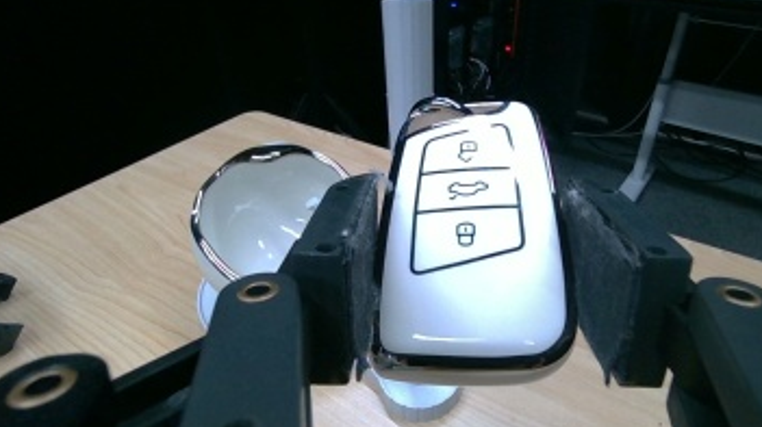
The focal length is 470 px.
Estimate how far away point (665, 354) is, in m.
0.07
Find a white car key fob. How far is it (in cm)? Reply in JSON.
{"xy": [478, 313], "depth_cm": 8.6}
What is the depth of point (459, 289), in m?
0.09
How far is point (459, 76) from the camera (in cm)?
185.5
